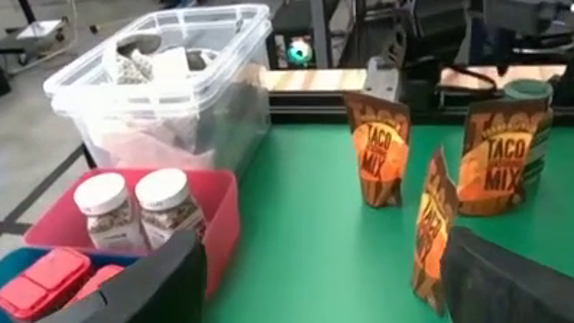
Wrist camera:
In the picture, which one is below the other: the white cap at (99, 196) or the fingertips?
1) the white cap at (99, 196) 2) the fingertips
2
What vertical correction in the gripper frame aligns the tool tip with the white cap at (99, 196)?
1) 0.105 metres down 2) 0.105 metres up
1
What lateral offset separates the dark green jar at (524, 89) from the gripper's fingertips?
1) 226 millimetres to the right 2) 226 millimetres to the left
1
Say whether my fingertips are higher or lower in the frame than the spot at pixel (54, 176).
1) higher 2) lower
2
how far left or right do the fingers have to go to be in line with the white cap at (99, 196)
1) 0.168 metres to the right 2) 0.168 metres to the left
2
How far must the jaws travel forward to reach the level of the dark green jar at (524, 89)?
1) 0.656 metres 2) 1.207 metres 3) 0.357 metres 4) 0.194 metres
3
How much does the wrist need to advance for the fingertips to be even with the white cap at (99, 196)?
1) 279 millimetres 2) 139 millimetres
1
